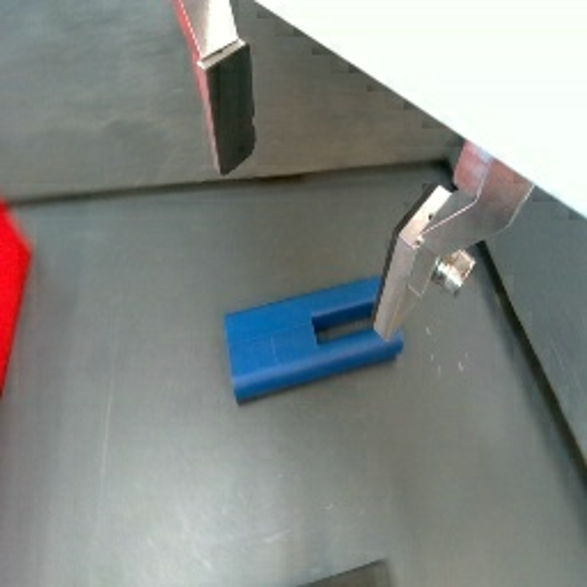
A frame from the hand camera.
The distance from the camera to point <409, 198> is 27.8 cm.
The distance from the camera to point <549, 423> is 20.2 cm.
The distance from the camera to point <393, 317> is 12.5 cm.
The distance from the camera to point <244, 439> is 19.5 cm.
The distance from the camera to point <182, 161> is 26.7 cm.
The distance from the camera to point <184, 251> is 25.2 cm.
